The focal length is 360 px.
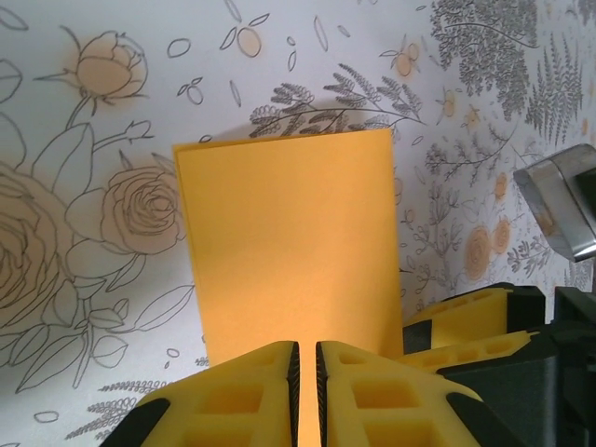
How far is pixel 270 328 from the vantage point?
135mm

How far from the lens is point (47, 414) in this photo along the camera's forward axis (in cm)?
9.5

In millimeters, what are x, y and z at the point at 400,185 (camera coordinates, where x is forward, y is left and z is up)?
(186, -51, 20)

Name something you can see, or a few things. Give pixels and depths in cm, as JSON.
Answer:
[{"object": "sheet", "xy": [288, 243], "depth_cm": 13.5}]

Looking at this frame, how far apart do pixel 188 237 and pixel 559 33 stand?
0.371 metres

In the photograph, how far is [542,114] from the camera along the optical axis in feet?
1.009

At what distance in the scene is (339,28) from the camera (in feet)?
0.488

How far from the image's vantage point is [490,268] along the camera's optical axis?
0.267m

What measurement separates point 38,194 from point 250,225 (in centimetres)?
6.1

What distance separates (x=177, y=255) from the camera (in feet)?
0.373

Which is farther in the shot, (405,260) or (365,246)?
(405,260)

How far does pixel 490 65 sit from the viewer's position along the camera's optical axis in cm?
23.8

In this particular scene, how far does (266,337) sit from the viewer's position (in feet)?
0.444

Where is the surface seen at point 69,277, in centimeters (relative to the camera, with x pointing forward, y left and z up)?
(9.5, 6.1, -1.4)

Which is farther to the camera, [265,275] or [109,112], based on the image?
[265,275]

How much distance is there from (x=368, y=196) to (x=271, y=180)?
0.048m

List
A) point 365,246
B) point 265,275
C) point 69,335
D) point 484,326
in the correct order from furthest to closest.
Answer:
point 484,326 > point 365,246 > point 265,275 > point 69,335

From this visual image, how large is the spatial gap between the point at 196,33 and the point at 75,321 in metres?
0.091
